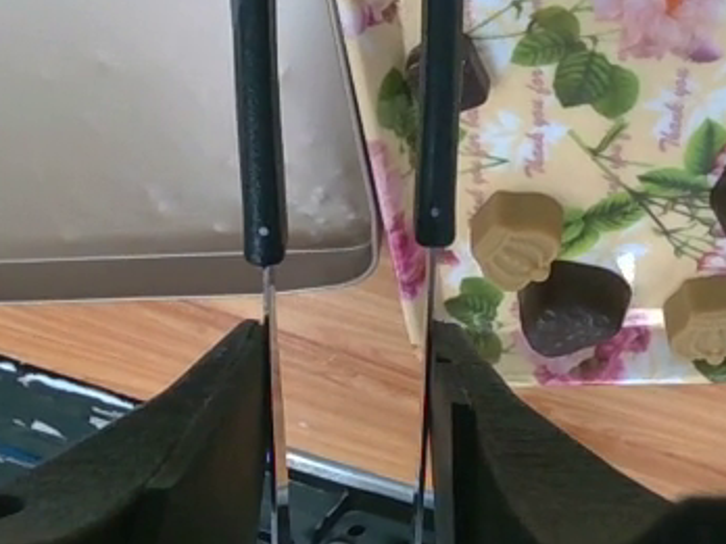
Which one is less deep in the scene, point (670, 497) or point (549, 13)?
Point (549, 13).
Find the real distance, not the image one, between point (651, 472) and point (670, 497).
1.9 centimetres.
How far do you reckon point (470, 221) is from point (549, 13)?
7.0 centimetres.
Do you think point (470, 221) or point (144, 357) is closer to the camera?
Point (470, 221).
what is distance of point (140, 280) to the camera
28.7 centimetres.
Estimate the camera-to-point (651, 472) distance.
35.3 centimetres.
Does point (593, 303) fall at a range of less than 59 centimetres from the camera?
Yes.
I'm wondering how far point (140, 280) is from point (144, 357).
5.6 centimetres.
